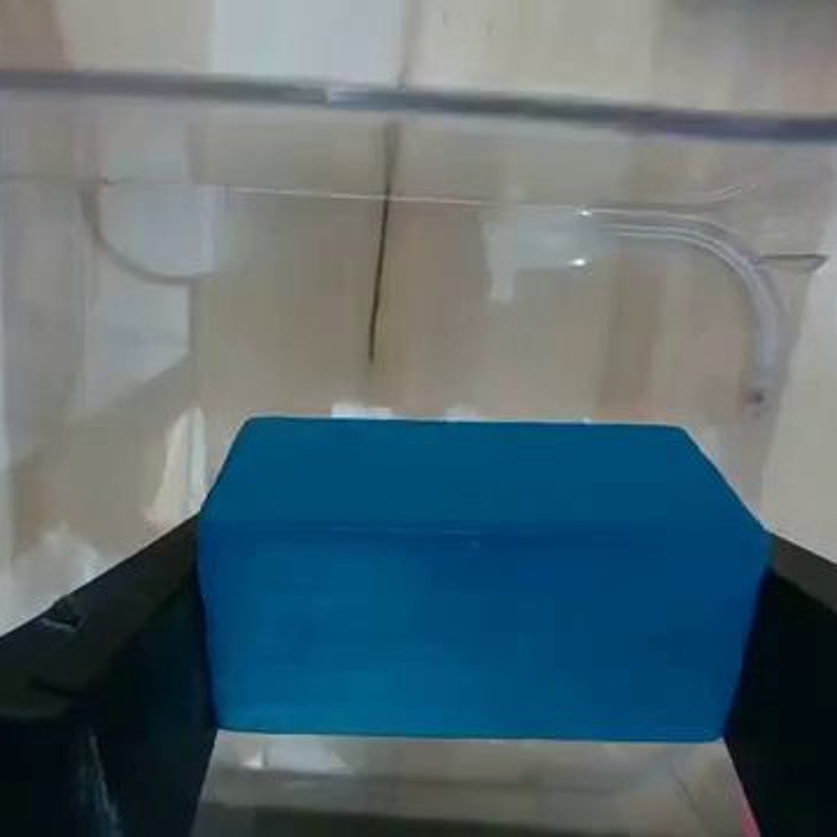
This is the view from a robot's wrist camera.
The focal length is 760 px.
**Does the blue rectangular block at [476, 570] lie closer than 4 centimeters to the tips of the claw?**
Yes

